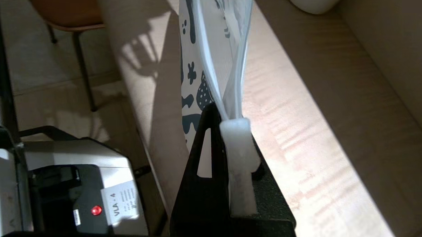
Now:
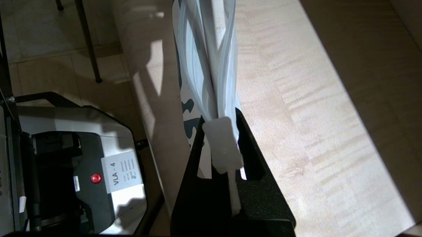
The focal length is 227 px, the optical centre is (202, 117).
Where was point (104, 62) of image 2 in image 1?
[98, 91]
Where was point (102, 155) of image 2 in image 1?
[102, 187]
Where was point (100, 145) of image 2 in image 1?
[99, 177]
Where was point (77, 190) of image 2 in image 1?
[78, 224]
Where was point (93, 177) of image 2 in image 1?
[93, 210]
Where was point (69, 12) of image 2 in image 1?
[63, 45]
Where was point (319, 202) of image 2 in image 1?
[314, 233]
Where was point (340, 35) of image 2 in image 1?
[321, 77]
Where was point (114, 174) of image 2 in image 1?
[115, 204]
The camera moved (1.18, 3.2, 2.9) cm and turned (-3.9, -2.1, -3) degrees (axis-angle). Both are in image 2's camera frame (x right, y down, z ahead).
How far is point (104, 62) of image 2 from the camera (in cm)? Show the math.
In image 1: (98, 91)
Lens distortion: small
Corrected for the turn = (98, 91) rotated by (3.9, 2.1, 3) degrees = (109, 71)
Parallax in y = 71 - 62 = 9 px, too small to triangulate
Depth by eye ~ 100.4 cm
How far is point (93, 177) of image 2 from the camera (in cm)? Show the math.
In image 1: (93, 210)
Lens distortion: small
Corrected for the turn = (93, 210) rotated by (3.9, 2.1, 3) degrees = (101, 186)
Parallax in y = 186 - 177 = 9 px, too small to triangulate
Depth by eye ~ 63.0 cm
